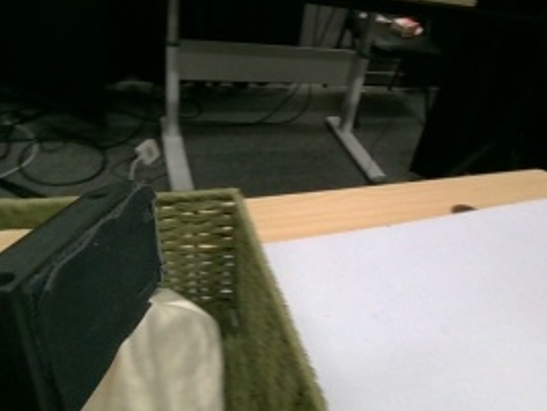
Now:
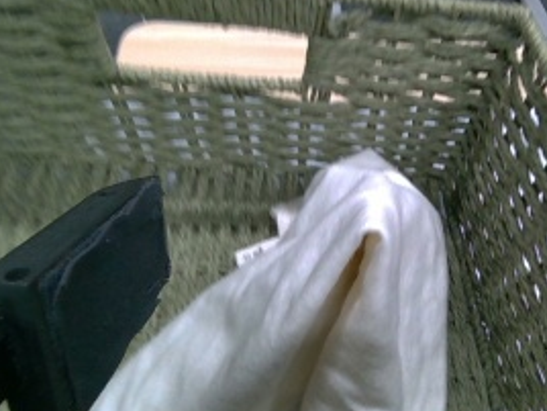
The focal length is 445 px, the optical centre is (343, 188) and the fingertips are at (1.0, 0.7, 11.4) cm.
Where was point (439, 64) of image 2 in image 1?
[195, 226]
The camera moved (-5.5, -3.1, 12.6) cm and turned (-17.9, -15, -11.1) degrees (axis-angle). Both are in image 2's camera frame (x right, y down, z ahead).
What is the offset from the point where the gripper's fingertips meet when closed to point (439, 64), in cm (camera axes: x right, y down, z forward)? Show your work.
In image 1: (195, 226)
Lens distortion: small
With the camera's turn undone = (195, 226) rotated by (17.9, 15, 11.1) degrees = (323, 69)
Shift in x = 323 - 439 = -116 px
Pixels from centre = 323 - 343 = -20 px
Depth = (focal length * move right - pixels from centre * move ahead) / shift = (445 * (-5.5) - (-20) * 12.6) / (-116) = (-2447.5 - (-252)) / (-116) = -2195.5 / (-116) = 18.9 cm
Right of the camera = (x - centre x) * depth / focal length = (439 - 343) * 18.9 / 445 = 4.1 cm
Down from the camera = (y - centre y) * depth / focal length = (64 - 188) * 18.9 / 445 = -5.3 cm
From the fingertips = (right, down, depth) - fingertips = (4.1, -5.3, 18.9) - (1.0, 0.7, 11.4) = (3.1, -6.0, 7.5) cm
Between the fingers? no
